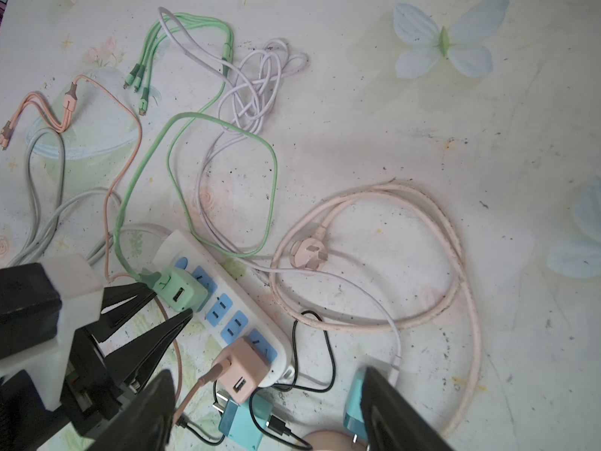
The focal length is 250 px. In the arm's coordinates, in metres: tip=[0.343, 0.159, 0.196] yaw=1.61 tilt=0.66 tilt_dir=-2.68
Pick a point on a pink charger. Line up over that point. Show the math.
Pink charger: pixel (242, 371)
Going straight down, the gripper lands at: (317, 310)
Gap right in the image ≈ -0.058 m
Gap up in the image ≈ -0.039 m
Image right, in the arm's axes = (cos(yaw), sin(yaw)) = (cos(1.61), sin(1.61)) = (-0.039, 0.999)
Image up, in the arm's axes = (-sin(yaw), cos(yaw)) = (-0.999, -0.039)
Move = gap right × image right + gap up × image up = -0.058 × (-0.039, 0.999) + (-0.039) × (-0.999, -0.039) = (0.041, -0.056) m
Target = tip + move = (0.343, 0.159) + (0.041, -0.056) = (0.384, 0.103) m
Length of the move = √(0.041² + (-0.056)²) = 0.069 m
Lined up before moving (within 0.02 m)? 0.069 ≥ 0.02, so no
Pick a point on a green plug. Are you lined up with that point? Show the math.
Green plug: pixel (181, 290)
Going straight down, the gripper lands at: (317, 310)
Gap right in the image ≈ -0.115 m
Gap up in the image ≈ 0.024 m
Image right, in the arm's axes = (cos(yaw), sin(yaw)) = (cos(1.61), sin(1.61)) = (-0.039, 0.999)
Image up, in the arm's axes = (-sin(yaw), cos(yaw)) = (-0.999, -0.039)
Move = gap right × image right + gap up × image up = -0.115 × (-0.039, 0.999) + 0.024 × (-0.999, -0.039) = (-0.019, -0.116) m
Target = tip + move = (0.343, 0.159) + (-0.019, -0.116) = (0.324, 0.043) m
Length of the move = √((-0.019)² + (-0.116)²) = 0.118 m
Lined up (within 0.02 m)? 0.118 ≥ 0.02, so no
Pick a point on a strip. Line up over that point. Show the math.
Strip: pixel (257, 308)
Going straight down, the gripper lands at: (317, 310)
Gap right in the image ≈ -0.063 m
Gap up in the image ≈ 0.002 m
Image right, in the arm's axes = (cos(yaw), sin(yaw)) = (cos(1.61), sin(1.61)) = (-0.039, 0.999)
Image up, in the arm's axes = (-sin(yaw), cos(yaw)) = (-0.999, -0.039)
Move = gap right × image right + gap up × image up = -0.063 × (-0.039, 0.999) + 0.002 × (-0.999, -0.039) = (0.000, -0.063) m
Target = tip + move = (0.343, 0.159) + (0.000, -0.063) = (0.343, 0.096) m
Length of the move = √(0.000² + (-0.063)²) = 0.063 m
Lined up before moving (within 0.02 m)? 0.063 ≥ 0.02, so no
